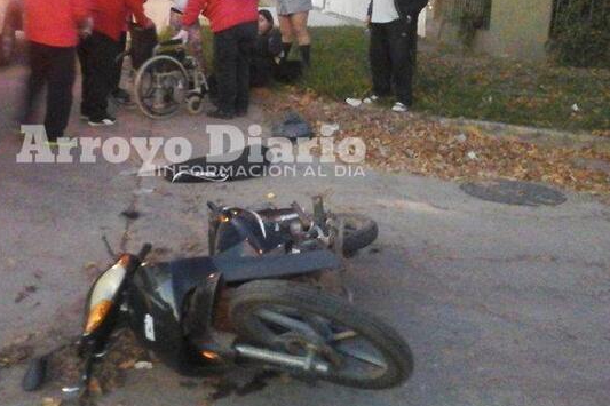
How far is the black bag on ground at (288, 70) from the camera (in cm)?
1091.4
